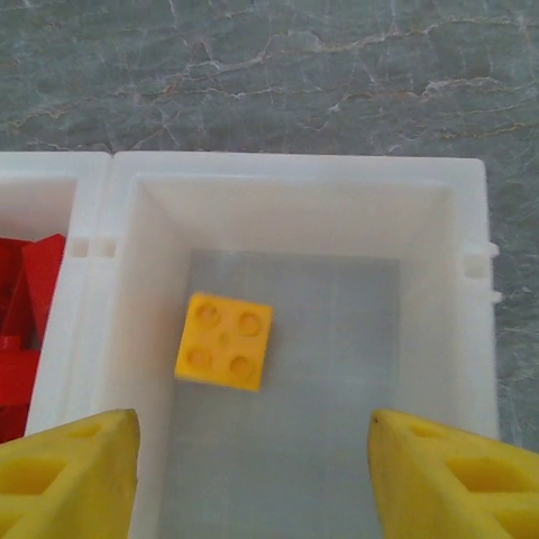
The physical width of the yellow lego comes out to 3 centimeters.
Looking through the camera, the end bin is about 14 centimeters away.
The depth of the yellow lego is 16 centimeters.
